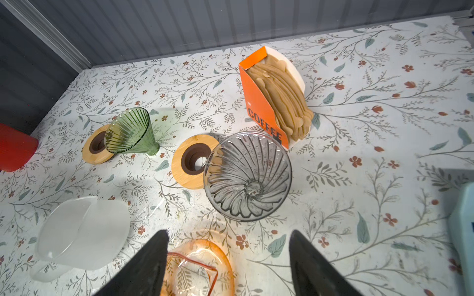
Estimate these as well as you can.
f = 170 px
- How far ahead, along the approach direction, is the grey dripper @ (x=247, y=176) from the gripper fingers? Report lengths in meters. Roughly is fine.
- 0.15 m
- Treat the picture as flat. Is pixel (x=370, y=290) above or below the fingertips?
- below
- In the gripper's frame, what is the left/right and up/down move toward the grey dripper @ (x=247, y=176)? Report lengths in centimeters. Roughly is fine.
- right by 3 cm / down by 7 cm
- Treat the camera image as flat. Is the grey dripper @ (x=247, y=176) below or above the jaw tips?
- above
